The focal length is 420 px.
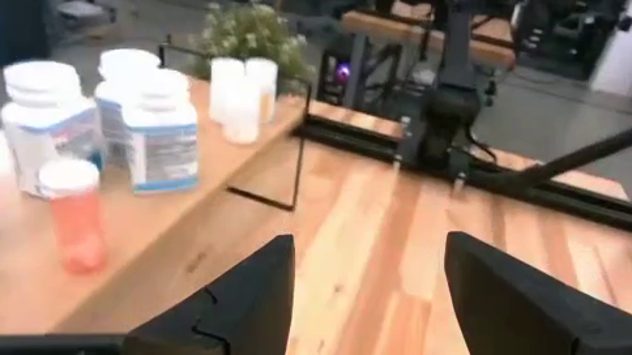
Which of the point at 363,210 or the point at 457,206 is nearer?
the point at 363,210

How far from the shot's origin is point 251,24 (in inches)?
24.41

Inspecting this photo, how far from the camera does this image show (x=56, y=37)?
3.490 meters

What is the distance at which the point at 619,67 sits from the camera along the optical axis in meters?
4.401

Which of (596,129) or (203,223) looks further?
(596,129)

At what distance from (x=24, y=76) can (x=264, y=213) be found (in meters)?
0.338

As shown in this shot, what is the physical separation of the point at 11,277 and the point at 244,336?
0.761 ft

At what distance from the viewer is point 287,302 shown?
0.096m

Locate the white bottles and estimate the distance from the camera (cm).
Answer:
[157,136], 29.5 cm

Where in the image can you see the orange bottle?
(73, 206)

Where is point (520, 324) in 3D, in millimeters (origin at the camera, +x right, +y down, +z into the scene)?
(35, 25, 70)

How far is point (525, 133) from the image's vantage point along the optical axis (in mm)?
3286

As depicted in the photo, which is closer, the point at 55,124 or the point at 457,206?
the point at 55,124

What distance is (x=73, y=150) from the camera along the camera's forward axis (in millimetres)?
292

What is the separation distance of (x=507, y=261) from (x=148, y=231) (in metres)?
0.250

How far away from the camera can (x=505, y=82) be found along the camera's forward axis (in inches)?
179.97

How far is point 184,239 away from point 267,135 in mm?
171

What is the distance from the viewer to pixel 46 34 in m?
3.185

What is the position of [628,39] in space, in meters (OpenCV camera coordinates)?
(3.240, -1.428, 4.237)
